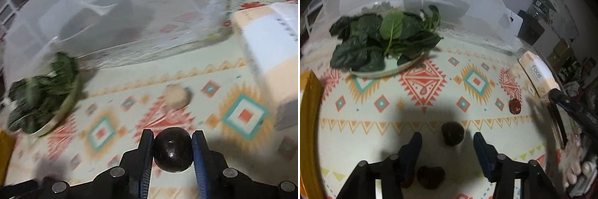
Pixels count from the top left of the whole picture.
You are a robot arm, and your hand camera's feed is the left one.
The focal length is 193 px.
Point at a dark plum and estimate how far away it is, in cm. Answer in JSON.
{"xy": [173, 149], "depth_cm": 10.8}
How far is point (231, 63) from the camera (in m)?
0.239
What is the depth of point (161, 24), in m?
0.281
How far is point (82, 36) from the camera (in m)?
0.308
